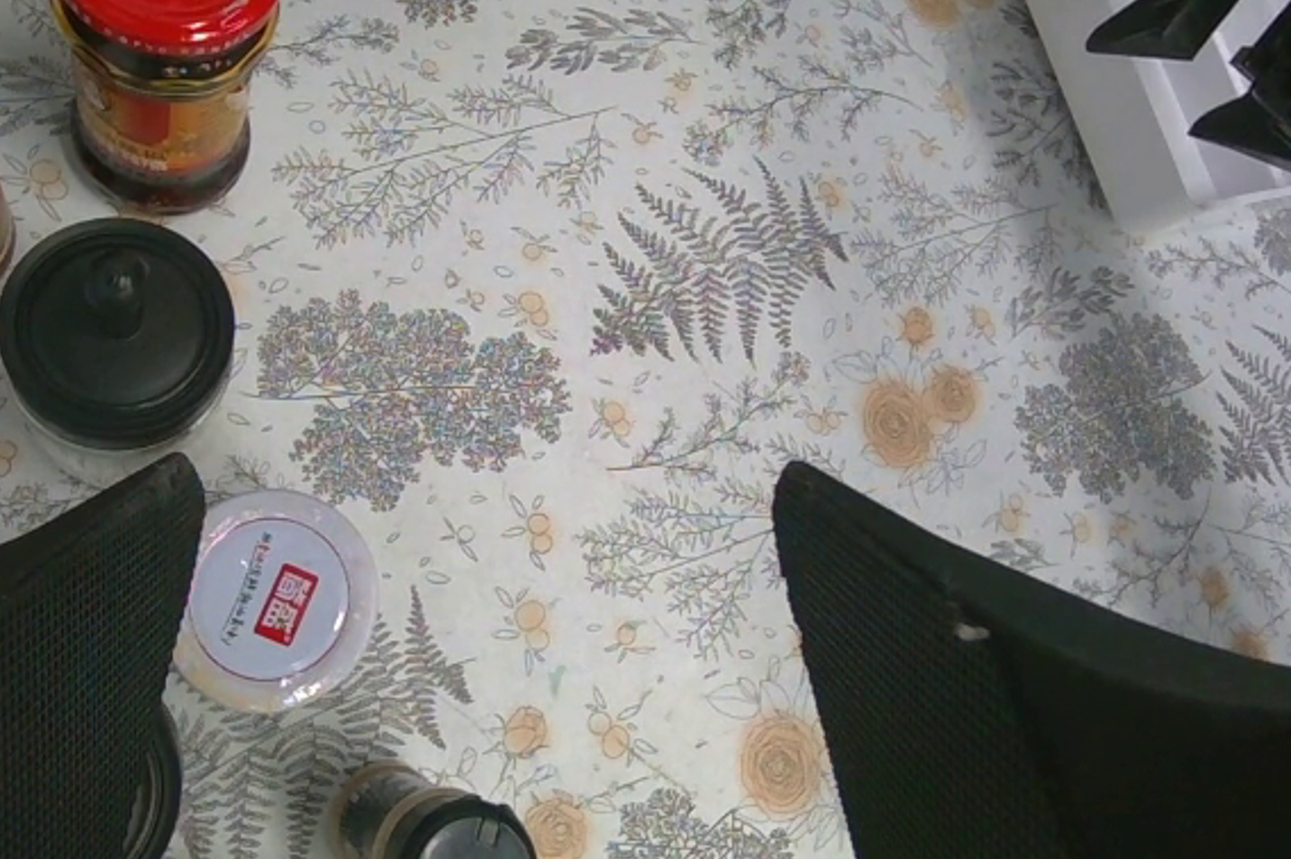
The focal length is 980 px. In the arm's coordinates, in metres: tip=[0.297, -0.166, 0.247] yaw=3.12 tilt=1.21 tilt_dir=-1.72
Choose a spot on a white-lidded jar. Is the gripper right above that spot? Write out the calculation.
White-lidded jar: pixel (282, 607)
Where the gripper would land: (328, 561)
Offset right in the image ≈ -0.012 m
Offset up in the image ≈ -0.012 m
Image right, in the arm's axes = (cos(yaw), sin(yaw)) = (cos(3.12), sin(3.12)) = (-1.000, 0.022)
Image up, in the arm's axes = (-sin(yaw), cos(yaw)) = (-0.022, -1.000)
Move = offset right × image right + offset up × image up = -0.012 × (-1.000, 0.022) + (-0.012) × (-0.022, -1.000) = (0.012, 0.012) m
Target = tip + move = (0.297, -0.166) + (0.012, 0.012) = (0.309, -0.154) m
Distance to move = √(0.012² + 0.012²) = 0.017 m
Lined up (within 0.02 m)? 0.017 < 0.02, so yes
